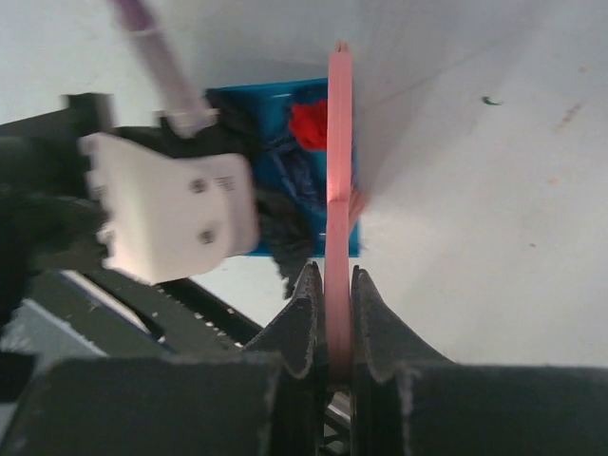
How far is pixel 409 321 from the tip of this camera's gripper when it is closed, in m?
0.184

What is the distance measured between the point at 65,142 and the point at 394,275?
219 mm

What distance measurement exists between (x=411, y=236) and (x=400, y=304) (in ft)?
0.188

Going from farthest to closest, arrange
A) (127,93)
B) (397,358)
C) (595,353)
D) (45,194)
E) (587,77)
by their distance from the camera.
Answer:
1. (127,93)
2. (595,353)
3. (587,77)
4. (45,194)
5. (397,358)

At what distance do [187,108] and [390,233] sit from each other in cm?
18.9

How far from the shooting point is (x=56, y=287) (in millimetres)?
443

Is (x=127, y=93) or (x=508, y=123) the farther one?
(x=127, y=93)

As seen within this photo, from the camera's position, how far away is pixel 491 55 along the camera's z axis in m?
0.231

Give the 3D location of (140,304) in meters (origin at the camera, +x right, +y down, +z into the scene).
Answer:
(-0.157, 0.074, 0.412)

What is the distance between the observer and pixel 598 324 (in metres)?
0.257

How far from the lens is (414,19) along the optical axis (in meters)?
0.241

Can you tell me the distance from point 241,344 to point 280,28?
26.7 centimetres

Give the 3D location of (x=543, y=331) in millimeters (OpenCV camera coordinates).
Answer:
(170, 73, 273)

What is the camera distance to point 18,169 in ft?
0.596

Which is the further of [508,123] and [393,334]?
[508,123]

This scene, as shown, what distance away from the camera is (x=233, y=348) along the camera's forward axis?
1.266 ft

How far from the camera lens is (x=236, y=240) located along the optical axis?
0.553 ft

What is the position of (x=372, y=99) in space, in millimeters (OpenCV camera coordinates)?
(46, -85, 266)

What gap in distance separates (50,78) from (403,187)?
1.004ft

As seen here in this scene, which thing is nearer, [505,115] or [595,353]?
[505,115]

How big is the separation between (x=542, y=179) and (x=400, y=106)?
0.101m

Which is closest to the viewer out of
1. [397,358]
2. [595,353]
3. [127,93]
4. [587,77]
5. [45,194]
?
[397,358]

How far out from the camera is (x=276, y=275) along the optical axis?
34.2 centimetres

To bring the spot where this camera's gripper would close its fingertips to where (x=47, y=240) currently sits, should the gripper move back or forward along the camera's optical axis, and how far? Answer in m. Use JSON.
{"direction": "forward", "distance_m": 0.045}

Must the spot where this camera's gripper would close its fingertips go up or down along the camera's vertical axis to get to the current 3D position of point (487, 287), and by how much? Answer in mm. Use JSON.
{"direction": "down", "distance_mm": 25}

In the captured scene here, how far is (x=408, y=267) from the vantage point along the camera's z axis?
0.970 ft

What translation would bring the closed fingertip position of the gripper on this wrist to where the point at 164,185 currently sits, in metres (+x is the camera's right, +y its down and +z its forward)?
(-0.064, -0.032, 0.005)
